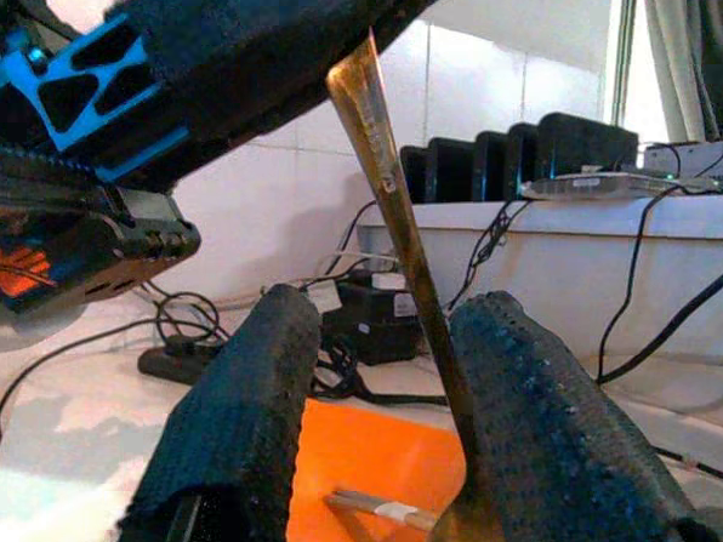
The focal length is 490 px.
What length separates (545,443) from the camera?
0.209 feet

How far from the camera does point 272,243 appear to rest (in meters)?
0.830

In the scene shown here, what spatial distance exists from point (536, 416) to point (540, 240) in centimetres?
53.1

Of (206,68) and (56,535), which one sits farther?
(56,535)

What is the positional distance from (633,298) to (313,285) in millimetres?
426

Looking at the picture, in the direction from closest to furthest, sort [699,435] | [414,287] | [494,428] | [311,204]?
[494,428] < [414,287] < [699,435] < [311,204]

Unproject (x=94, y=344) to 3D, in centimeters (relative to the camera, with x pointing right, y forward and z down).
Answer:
(-38.2, 68.5, 10.6)

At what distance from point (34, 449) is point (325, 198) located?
1.884 feet

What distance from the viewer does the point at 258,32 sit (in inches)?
3.08

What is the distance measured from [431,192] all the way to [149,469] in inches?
29.33

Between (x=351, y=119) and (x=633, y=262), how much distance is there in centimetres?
43.5

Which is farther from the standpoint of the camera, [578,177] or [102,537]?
[578,177]

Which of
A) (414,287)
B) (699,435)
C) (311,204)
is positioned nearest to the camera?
(414,287)

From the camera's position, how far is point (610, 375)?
1.379 ft

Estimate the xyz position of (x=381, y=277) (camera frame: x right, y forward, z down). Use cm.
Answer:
(3.0, 72.1, 0.9)

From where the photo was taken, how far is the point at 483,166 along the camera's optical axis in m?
0.716

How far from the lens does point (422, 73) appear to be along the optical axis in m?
0.916

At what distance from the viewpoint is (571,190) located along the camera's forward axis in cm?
46.3

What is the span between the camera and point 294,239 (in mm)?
847

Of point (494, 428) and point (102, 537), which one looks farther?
point (102, 537)

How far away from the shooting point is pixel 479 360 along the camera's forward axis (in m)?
0.085

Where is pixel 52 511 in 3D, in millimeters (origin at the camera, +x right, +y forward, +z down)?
(-217, 336, 169)

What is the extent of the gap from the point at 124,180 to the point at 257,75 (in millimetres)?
41
